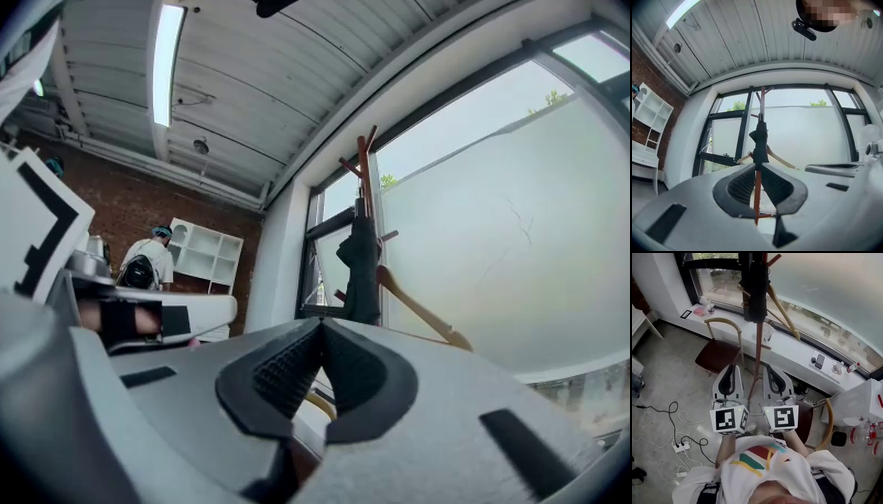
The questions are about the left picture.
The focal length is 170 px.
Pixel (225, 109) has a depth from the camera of 128 cm.
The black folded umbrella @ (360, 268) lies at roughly 33 cm from the camera.
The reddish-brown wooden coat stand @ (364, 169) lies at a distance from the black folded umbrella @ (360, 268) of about 33 cm.
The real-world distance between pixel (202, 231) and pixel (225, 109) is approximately 148 cm.
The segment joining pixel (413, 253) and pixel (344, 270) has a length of 69 cm.
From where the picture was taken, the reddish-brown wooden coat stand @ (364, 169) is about 47 cm away.
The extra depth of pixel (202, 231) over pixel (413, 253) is 103 cm.
